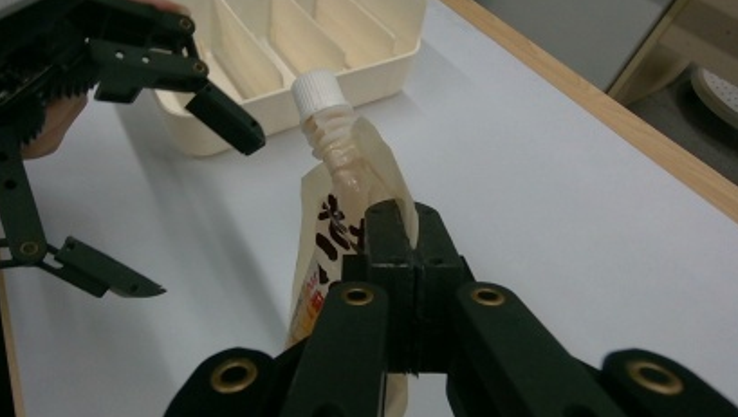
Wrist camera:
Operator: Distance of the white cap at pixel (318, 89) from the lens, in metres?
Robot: Roughly 0.138 metres
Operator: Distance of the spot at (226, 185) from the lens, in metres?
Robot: Roughly 0.284 metres
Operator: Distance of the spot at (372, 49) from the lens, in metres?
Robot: Roughly 0.348 metres
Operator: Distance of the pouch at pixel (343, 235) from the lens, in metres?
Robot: Roughly 0.121 metres
